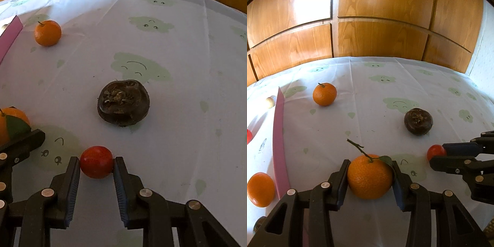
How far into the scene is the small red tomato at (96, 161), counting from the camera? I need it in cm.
From the lens, the small red tomato at (96, 161) is about 11.5 cm away.

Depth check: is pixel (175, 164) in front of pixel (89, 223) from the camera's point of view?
No

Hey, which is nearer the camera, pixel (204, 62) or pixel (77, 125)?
Comparing pixel (204, 62) with pixel (77, 125), the nearer to the camera is pixel (77, 125).

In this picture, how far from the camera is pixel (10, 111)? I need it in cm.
The camera is separated from pixel (10, 111) by 12.0 cm.

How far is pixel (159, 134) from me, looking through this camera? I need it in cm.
The range from the camera to pixel (159, 134) is 14.6 cm.

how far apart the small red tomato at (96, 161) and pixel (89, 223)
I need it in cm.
Straight-line distance, the small red tomato at (96, 161) to pixel (89, 223): 5.4 cm.

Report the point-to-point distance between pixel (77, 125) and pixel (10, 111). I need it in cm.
The distance of pixel (77, 125) from pixel (10, 111) is about 6.5 cm.

